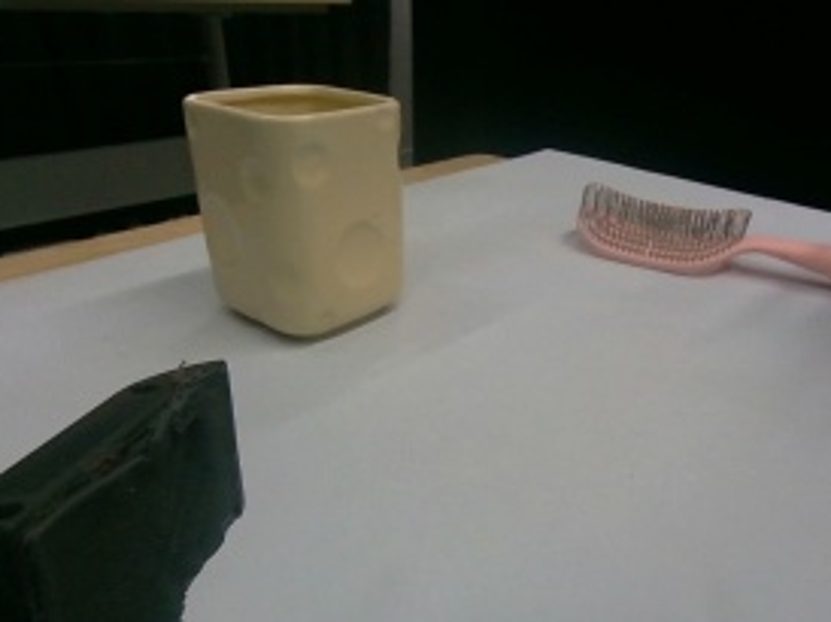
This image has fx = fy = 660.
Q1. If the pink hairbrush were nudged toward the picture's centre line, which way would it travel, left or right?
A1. left

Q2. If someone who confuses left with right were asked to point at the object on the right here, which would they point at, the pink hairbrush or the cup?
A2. the cup

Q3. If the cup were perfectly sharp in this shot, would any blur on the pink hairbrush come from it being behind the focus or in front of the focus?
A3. behind the focus

